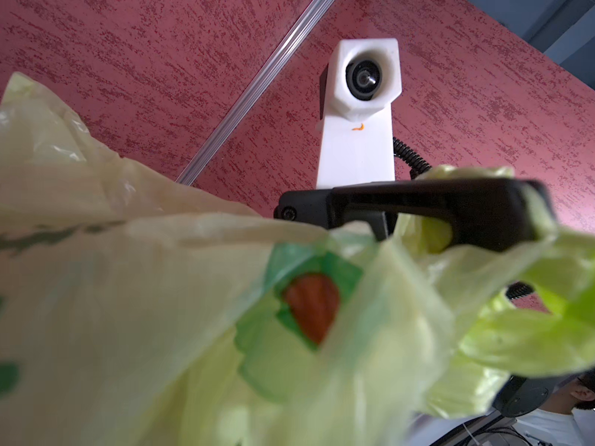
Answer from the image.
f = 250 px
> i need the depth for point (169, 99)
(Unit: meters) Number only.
0.59
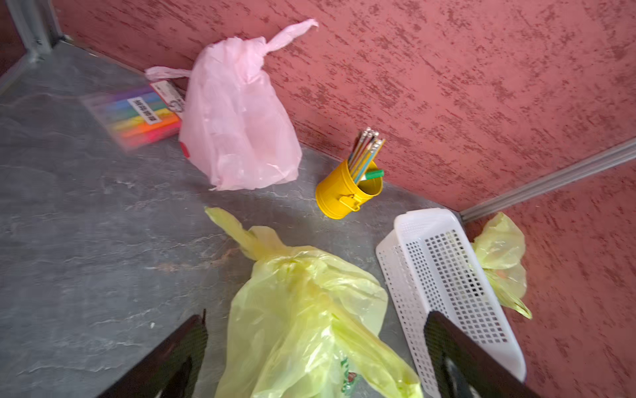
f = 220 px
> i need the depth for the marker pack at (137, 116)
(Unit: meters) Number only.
0.35
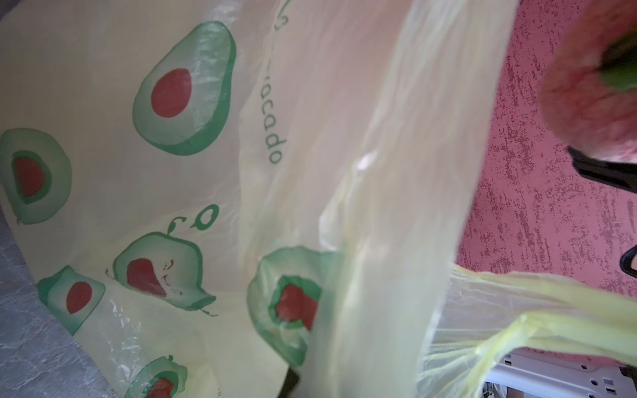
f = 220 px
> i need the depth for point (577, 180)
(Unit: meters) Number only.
0.51
